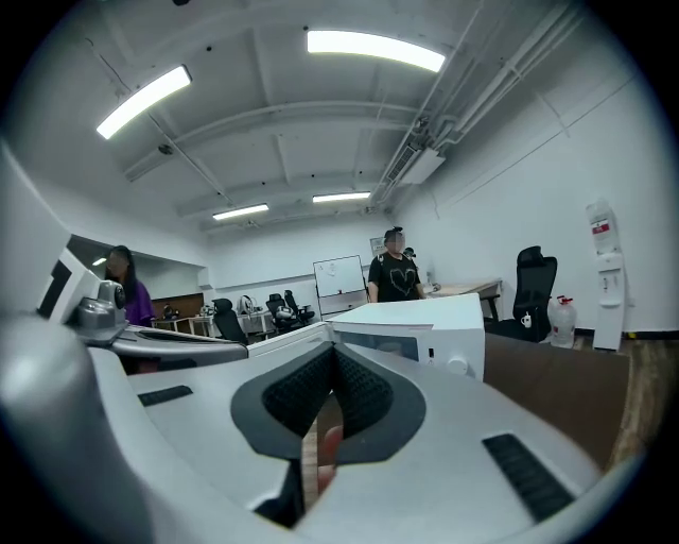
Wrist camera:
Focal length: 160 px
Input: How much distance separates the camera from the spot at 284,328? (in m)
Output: 3.40 metres
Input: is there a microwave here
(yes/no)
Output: yes
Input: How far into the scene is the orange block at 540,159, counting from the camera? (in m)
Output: not in the image
